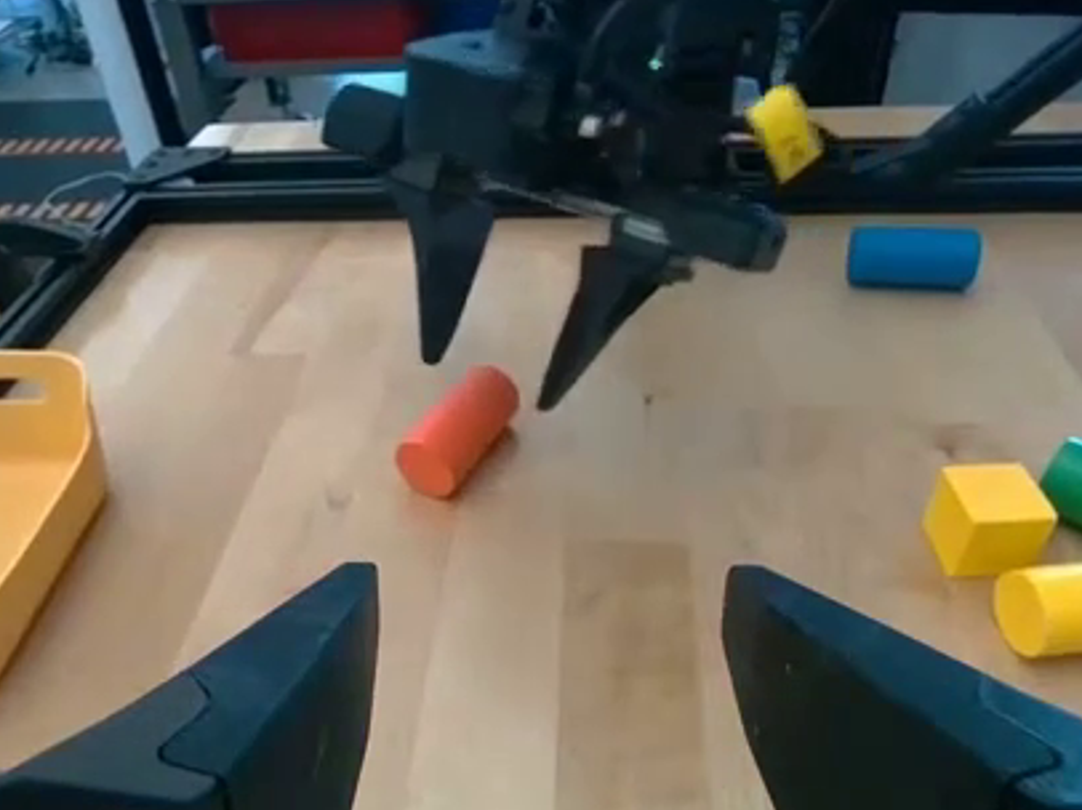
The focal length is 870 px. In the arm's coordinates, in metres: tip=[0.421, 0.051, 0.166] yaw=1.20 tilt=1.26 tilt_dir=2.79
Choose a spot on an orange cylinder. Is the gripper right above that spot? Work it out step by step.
Orange cylinder: pixel (446, 443)
Where the gripper would land: below the picture
Error right in the picture ≈ -0.031 m
Error up in the picture ≈ 0.213 m
Picture right, in the arm's axes = (cos(yaw), sin(yaw)) = (cos(1.20), sin(1.20)) = (0.362, 0.932)
Picture up, in the arm's axes = (-sin(yaw), cos(yaw)) = (-0.932, 0.362)
Move = error right · picture right + error up · picture up = -0.031 · (0.362, 0.932) + 0.213 · (-0.932, 0.362) = (-0.210, 0.048) m
Target = tip + move = (0.421, 0.051) + (-0.210, 0.048) = (0.211, 0.099) m
Distance to move = √((-0.210)² + 0.048²) = 0.215 m
Lined up (within 0.02 m)? 0.215 ≥ 0.02, so no
